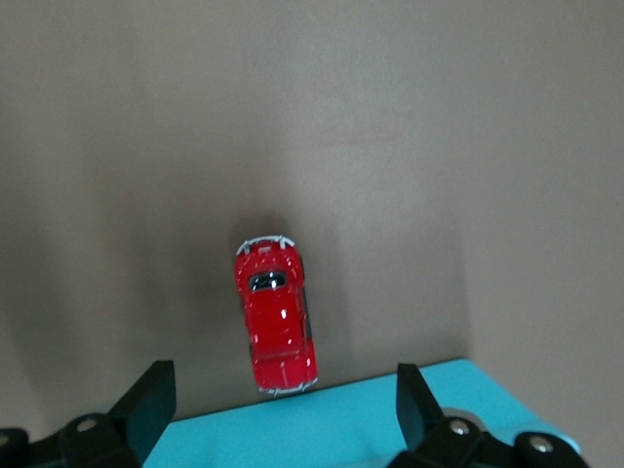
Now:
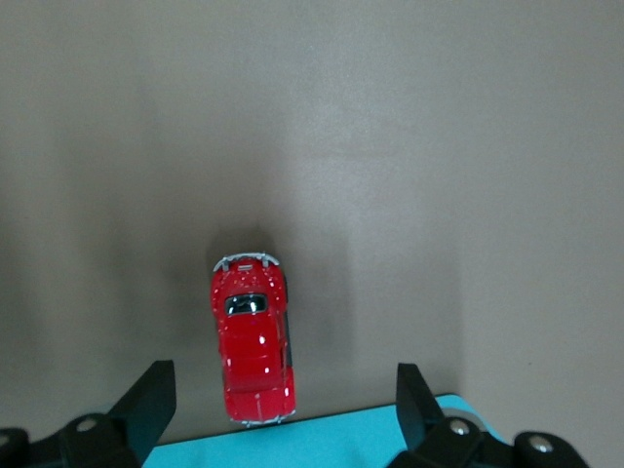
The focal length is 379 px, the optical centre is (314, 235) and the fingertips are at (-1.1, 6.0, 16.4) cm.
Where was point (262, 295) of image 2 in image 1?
[281, 273]
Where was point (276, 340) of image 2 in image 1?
[296, 313]
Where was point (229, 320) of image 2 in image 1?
[253, 296]
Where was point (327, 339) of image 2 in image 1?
[342, 312]
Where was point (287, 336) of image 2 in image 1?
[305, 310]
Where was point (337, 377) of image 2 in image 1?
[354, 347]
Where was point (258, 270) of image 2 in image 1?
[277, 251]
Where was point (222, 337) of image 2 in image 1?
[248, 313]
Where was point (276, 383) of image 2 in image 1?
[298, 353]
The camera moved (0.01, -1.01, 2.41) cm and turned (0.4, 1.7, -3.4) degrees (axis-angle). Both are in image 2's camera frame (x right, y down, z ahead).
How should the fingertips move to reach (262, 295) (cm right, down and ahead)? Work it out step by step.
In image 1: (281, 273)
Lens distortion: small
Corrected for the turn = (281, 273) rotated by (-0.4, -1.7, 3.4) degrees = (267, 273)
Disparity in y = 273 − 295 = -22 px
Pixels from centre = 273 − 235 = 38 px
Depth = (focal length × move down − pixels from centre × move ahead) / disparity = (379 × (-1.01) − 38 × 2.41) / (-22) = (-382.79 − 91.58) / (-22) = -474.37 / (-22) = 21.6 cm
Right of the camera = (x − centre x) × depth / focal length = (262 − 314) × 21.6 / 379 = -3.0 cm
Down from the camera = (y − centre y) × depth / focal length = (295 − 235) × 21.6 / 379 = 3.4 cm
From the fingertips = (right, down, depth) − fingertips = (-3.0, 3.4, 21.6) − (-1.1, 6.0, 16.4) = (-1.9, -2.6, 5.2) cm
Is that point where the fingertips would close? no
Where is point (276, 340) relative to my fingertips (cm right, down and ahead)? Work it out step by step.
In image 1: (296, 313)
Lens distortion: small
Corrected for the turn = (296, 313) rotated by (-0.4, -1.7, 3.4) degrees = (280, 314)
Disparity in y = 314 − 340 = -26 px
Pixels from centre = 314 − 235 = 79 px
Depth = (focal length × move down − pixels from centre × move ahead) / disparity = (379 × (-1.01) − 79 × 2.41) / (-26) = (-382.79 − 190.39) / (-26) = -573.18 / (-26) = 22.0 cm
Right of the camera = (x − centre x) × depth / focal length = (276 − 314) × 22.0 / 379 = -2.2 cm
Down from the camera = (y − centre y) × depth / focal length = (340 − 235) × 22.0 / 379 = 6.1 cm
From the fingertips = (right, down, depth) − fingertips = (-2.2, 6.1, 22.0) − (-1.1, 6.0, 16.4) = (-1.1, 0.1, 5.6) cm
Is that point where the fingertips would close? no
